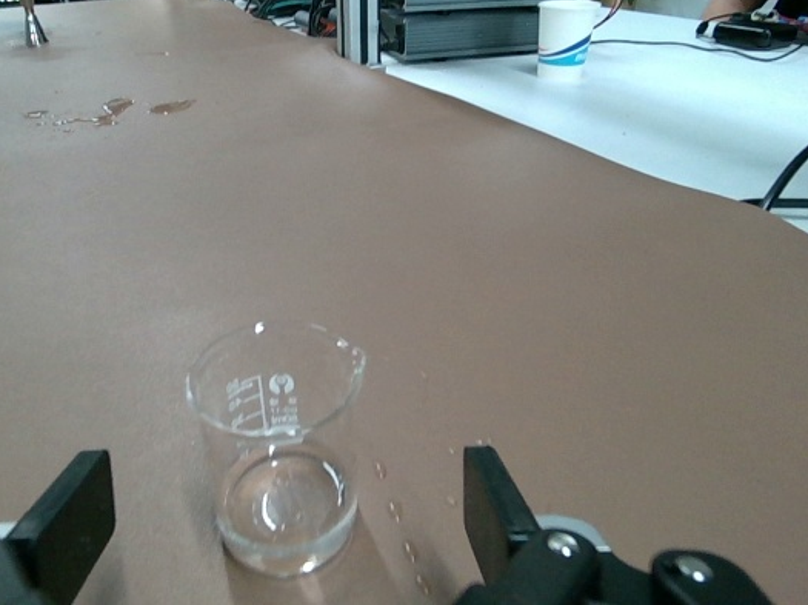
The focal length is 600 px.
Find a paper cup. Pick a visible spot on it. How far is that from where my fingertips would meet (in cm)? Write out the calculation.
Where the fingertips would meet: at (290, 455), depth: about 16.4 cm
Paper cup: at (567, 20), depth: about 67.6 cm
Forward = object depth - fingertip depth = 67.6 - 16.4 = 51.2 cm
Right of the fingertips: about 28.2 cm
Down from the fingertips: about -30.8 cm
Distance = sqrt(forward^2 + right^2 + down^2) = sqrt(51.2^2 + 28.2^2 + (-30.8)^2) = 66.1 cm
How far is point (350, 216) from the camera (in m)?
0.381
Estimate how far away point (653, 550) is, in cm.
17.3
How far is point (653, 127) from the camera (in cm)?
54.7
